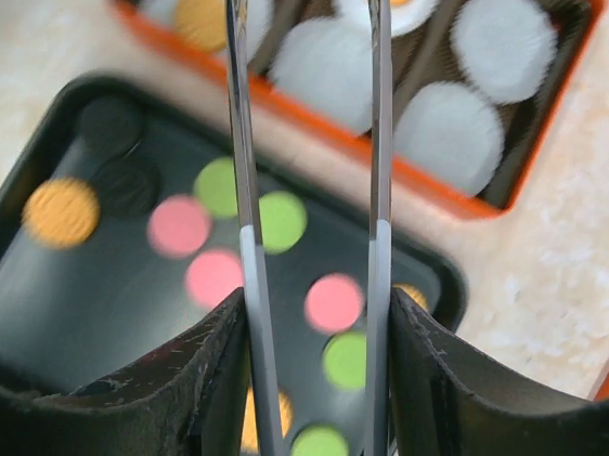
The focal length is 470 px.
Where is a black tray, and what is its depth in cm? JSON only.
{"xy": [48, 315], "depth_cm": 34.7}
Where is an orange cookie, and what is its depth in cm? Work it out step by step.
Pixel: (61, 213)
Edges: (42, 243), (82, 182)
Size in the image = √((82 − 42)² + (243 − 182)²) = 73 px
Real size ≈ 5.2 cm
Depth = focal length × real size / size in the image = 470 × 5.2 / 73 = 33.5 cm
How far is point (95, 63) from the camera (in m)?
0.357
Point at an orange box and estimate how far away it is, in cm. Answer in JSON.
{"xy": [466, 207], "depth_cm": 34.8}
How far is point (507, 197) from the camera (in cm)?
35.2
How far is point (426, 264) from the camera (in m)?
0.387
